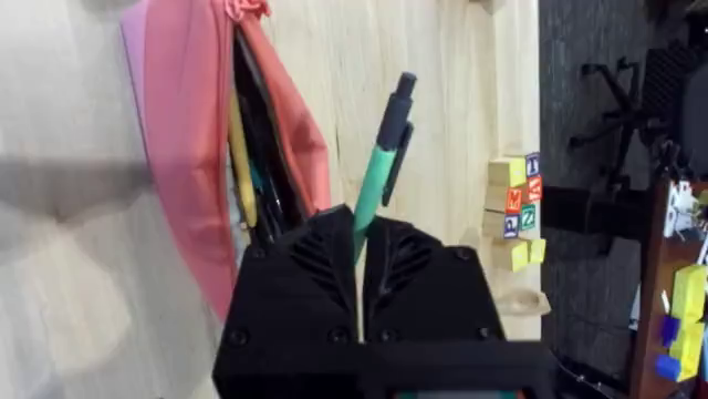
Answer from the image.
Q1. farther from camera: the surface at column 252, row 83 than the surface at column 582, row 36? Return a boolean.
A1. False

Q2. Is it the surface at column 134, row 345 or the surface at column 194, row 208 that's closer to the camera?
A2. The surface at column 194, row 208.

Q3. Distance of the surface at column 543, row 62 from camera < 500 cm? Return a boolean.
A3. True

Q4. For this image, is the camera closer to the surface at column 37, row 370 or not, when compared with the surface at column 637, row 82? Return a boolean.
A4. True

Q5. How far is the surface at column 543, row 62 located from the surface at column 582, row 36?
A5. 36.6 cm.

